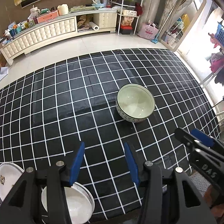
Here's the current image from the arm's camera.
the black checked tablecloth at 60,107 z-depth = 0.29 meters
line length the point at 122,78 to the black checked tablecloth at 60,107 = 0.22 meters
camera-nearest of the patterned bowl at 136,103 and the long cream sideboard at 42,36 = The patterned bowl
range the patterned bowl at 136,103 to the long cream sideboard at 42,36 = 1.49 meters
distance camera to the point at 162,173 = 0.07 meters
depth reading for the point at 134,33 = 1.36 meters
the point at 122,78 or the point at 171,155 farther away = The point at 122,78
